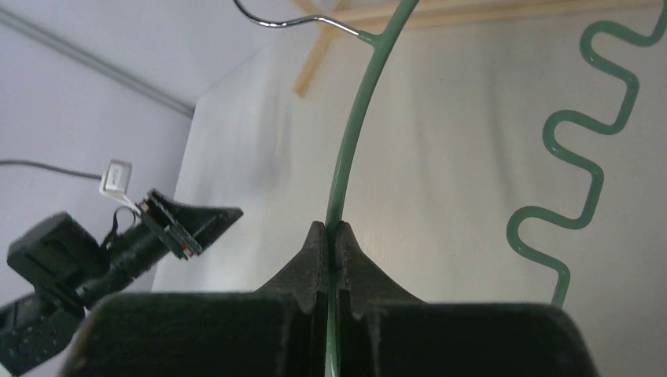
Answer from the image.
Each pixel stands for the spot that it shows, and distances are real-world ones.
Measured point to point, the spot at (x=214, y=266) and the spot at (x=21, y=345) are 0.29 meters apart.
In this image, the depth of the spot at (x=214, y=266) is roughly 0.63 meters.
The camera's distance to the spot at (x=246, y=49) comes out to 0.84 meters.
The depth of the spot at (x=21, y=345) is 0.36 meters.
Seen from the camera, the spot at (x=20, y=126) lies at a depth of 0.74 meters.
